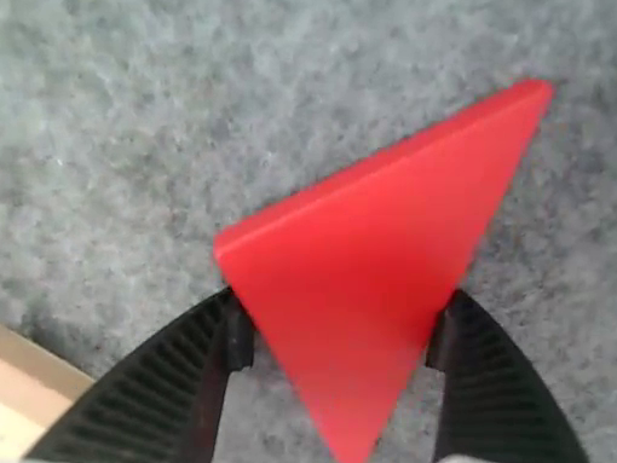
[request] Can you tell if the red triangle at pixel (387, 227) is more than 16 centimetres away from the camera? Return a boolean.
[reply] false
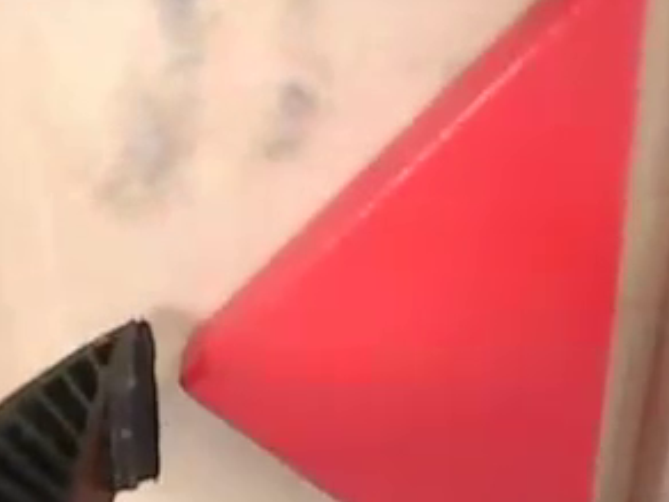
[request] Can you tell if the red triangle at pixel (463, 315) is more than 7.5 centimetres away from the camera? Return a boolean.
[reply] true
